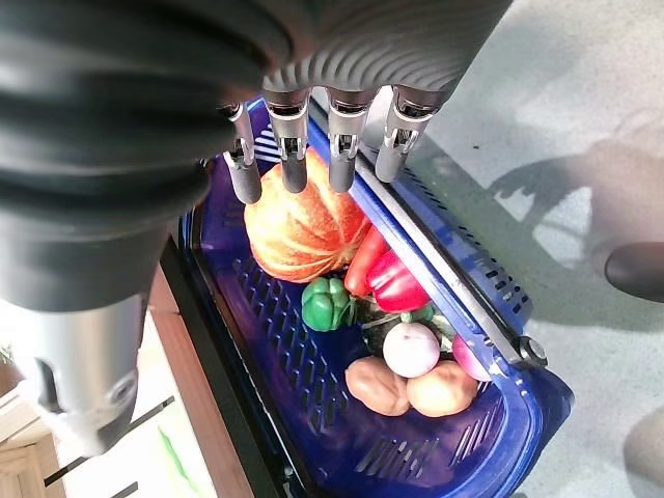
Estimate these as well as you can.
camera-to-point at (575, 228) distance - 47.5 centimeters.
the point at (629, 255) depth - 43.3 centimeters.
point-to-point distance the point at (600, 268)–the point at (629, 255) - 3.7 centimeters.
